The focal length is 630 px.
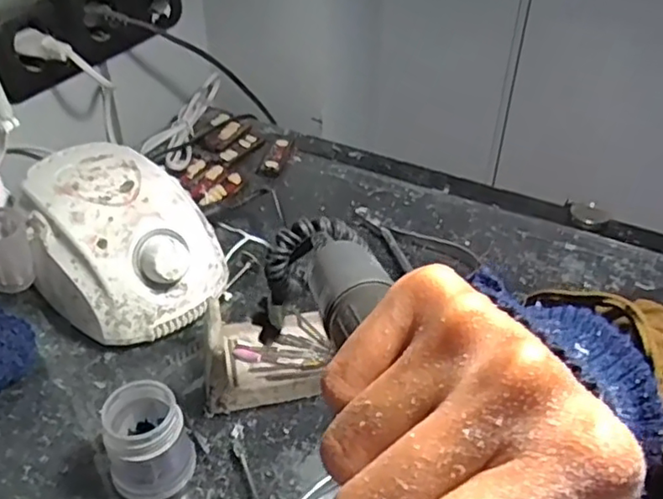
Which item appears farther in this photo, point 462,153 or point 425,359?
point 462,153

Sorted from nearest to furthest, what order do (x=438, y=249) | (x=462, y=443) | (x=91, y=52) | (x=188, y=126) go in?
(x=462, y=443) < (x=438, y=249) < (x=91, y=52) < (x=188, y=126)

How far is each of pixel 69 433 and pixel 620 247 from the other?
41.9cm

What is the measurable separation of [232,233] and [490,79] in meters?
0.492

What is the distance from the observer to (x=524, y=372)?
0.128 meters

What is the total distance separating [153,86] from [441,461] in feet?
1.951

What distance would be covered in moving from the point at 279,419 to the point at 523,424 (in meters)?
0.266

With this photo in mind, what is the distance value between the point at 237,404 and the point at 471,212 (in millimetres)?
270

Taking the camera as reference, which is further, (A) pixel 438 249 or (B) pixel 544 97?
(B) pixel 544 97

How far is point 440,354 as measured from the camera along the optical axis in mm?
145

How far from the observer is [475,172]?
100.8cm

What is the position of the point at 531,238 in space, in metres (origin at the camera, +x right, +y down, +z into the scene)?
(0.162, -0.009, 0.515)

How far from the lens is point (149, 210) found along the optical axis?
16.19 inches

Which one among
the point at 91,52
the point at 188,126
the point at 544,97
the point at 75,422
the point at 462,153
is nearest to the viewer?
the point at 75,422

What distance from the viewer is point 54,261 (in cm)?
40.1

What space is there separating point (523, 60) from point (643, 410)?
2.287 feet

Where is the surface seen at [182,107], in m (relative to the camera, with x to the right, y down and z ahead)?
(-0.155, -0.148, 0.660)

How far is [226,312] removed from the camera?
1.480 feet

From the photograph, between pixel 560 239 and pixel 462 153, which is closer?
pixel 560 239

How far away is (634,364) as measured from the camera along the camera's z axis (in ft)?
0.639

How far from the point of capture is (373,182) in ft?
1.902

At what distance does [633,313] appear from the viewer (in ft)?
0.694

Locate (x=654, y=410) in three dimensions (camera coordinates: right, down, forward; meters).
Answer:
(0.096, 0.048, 0.189)
